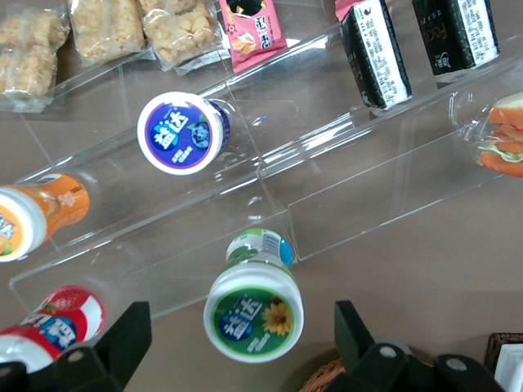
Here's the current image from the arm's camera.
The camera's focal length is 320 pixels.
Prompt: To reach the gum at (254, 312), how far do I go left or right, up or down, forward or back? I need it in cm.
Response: right: 0.4; down: 1.0; forward: 1.2

